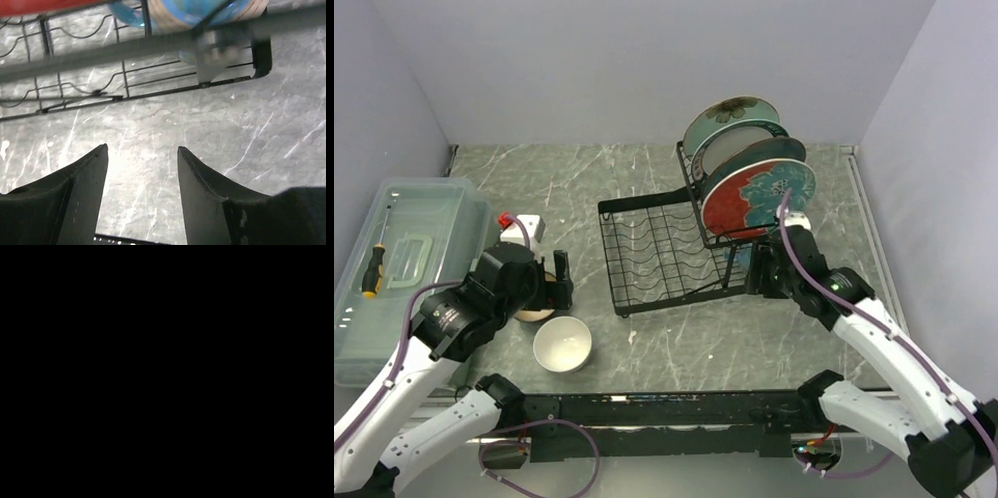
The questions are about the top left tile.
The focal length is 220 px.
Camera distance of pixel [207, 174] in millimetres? about 94mm
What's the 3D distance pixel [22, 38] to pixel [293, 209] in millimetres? about 378mm
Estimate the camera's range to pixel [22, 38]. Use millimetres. about 306mm
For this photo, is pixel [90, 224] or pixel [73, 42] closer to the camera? pixel [90, 224]
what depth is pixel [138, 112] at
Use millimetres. about 298mm
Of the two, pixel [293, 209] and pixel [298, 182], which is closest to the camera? pixel [293, 209]
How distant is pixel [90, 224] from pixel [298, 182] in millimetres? about 273mm
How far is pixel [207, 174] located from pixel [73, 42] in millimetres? about 281mm
